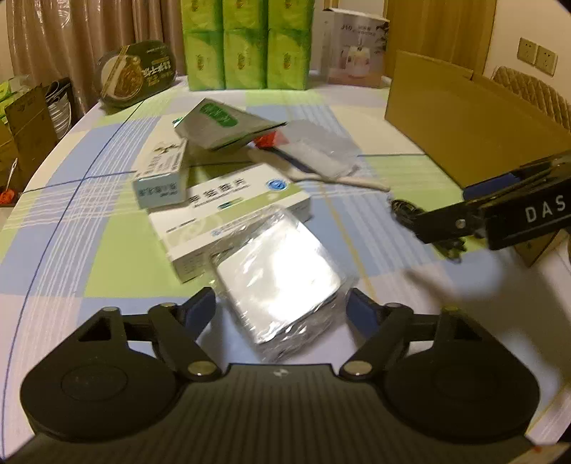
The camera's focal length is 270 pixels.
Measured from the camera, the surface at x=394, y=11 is 0.521 m away.
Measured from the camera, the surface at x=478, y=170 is 0.247 m away.
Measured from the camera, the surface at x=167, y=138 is 0.337 m away.
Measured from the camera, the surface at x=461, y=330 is 0.072 m away.
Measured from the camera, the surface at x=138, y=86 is 0.436 m away.
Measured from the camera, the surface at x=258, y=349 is 0.126 m away.
